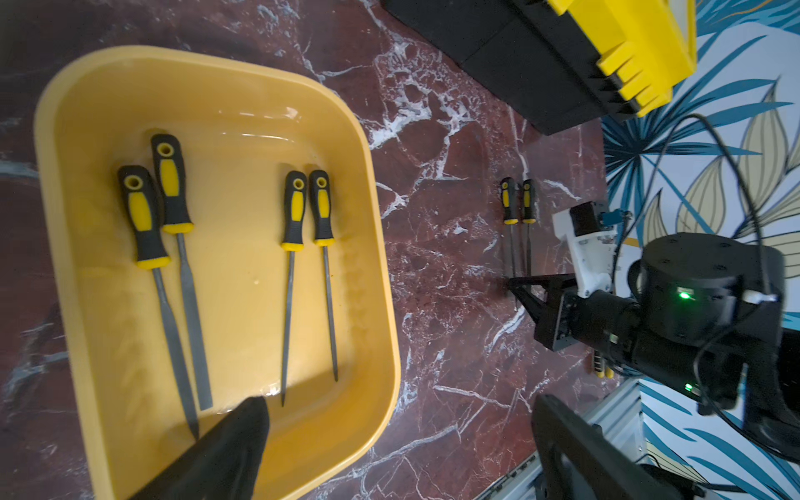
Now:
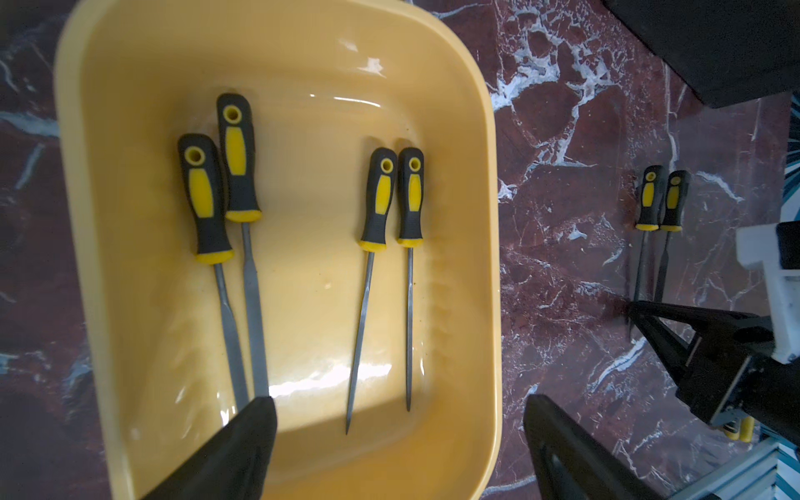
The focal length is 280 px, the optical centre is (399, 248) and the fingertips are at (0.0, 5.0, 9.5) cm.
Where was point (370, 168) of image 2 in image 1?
[285, 186]
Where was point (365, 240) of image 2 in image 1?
[285, 242]
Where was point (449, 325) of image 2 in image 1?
[362, 303]
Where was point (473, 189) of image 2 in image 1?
[362, 196]
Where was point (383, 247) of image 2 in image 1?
[302, 246]
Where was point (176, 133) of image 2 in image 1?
[115, 165]
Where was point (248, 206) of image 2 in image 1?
[182, 220]
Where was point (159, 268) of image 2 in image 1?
[102, 274]
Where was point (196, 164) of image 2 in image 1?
[134, 189]
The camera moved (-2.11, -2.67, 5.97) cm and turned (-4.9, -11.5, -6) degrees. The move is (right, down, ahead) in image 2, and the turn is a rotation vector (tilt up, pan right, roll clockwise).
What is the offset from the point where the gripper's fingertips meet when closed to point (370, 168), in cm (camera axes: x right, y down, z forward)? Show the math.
Same point in image 1: (285, 186)
Lens distortion: small
Corrected for the turn = (285, 186) rotated by (4.9, 11.5, 6) degrees = (352, 156)
Parallax in x = 352 - 370 = -18 px
Pixels from centre = 352 - 399 = -47 px
Depth = (focal length * move right - pixels from centre * move ahead) / parallax = (280 * (-2.11) - (-47) * 5.97) / (-18) = (-590.8 - (-280.59)) / (-18) = -310.21 / (-18) = 17.2 cm
Right of the camera ≈ -1.8 cm
Down from the camera ≈ -4.6 cm
From the fingertips = (right, down, depth) - fingertips = (-1.8, -4.6, 17.2) - (0.0, 5.0, 9.5) = (-1.8, -9.6, 7.7) cm
If I closed now, would that point be between the fingertips? no
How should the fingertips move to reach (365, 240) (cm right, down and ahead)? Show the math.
Same point in image 1: (285, 242)
Lens distortion: small
Corrected for the turn = (285, 242) rotated by (4.9, 11.5, 6) degrees = (348, 210)
Parallax in y = 210 - 240 = -30 px
Pixels from centre = 210 - 248 = -38 px
Depth = (focal length * move down - pixels from centre * move ahead) / parallax = (280 * (-2.67) - (-38) * 5.97) / (-30) = (-747.6 - (-226.86)) / (-30) = -520.74 / (-30) = 17.4 cm
Right of the camera = (x - centre x) * depth / focal length = (365 - 399) * 17.4 / 280 = -2.1 cm
Down from the camera = (y - centre y) * depth / focal length = (240 - 248) * 17.4 / 280 = -0.5 cm
From the fingertips = (right, down, depth) - fingertips = (-2.1, -0.5, 17.4) - (0.0, 5.0, 9.5) = (-2.1, -5.5, 7.9) cm
If I closed now, would that point be between the fingertips? no
